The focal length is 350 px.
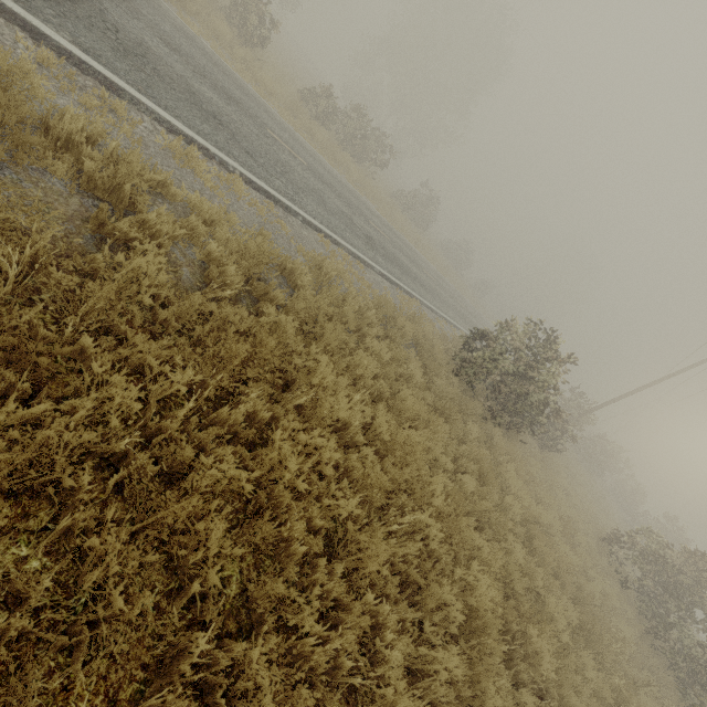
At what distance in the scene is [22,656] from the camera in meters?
1.93

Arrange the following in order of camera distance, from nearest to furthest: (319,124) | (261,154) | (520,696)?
(520,696) < (261,154) < (319,124)

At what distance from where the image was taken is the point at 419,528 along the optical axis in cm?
509

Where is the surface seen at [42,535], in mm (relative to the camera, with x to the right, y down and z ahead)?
(-1983, 1159, 2254)

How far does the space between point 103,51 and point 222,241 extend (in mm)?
3670

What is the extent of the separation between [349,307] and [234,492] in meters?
4.27

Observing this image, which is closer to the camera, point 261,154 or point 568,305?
point 261,154

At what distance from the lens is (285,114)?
15.3 metres

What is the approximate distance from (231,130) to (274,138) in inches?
111

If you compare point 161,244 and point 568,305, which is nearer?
point 161,244

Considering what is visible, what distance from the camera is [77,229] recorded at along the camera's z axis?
3627 mm

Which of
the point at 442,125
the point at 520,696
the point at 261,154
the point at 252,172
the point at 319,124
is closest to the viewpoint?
the point at 520,696

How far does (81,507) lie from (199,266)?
135 inches

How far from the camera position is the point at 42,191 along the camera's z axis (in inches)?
138

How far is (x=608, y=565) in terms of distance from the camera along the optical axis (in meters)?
12.9

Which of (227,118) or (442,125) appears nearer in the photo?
(227,118)

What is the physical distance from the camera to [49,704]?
1.91m

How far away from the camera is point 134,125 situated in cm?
533

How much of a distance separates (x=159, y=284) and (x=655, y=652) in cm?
1756

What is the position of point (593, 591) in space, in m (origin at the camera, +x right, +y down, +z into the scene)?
(6.83, 6.77, 10.05)

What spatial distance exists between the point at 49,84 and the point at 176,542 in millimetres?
5638
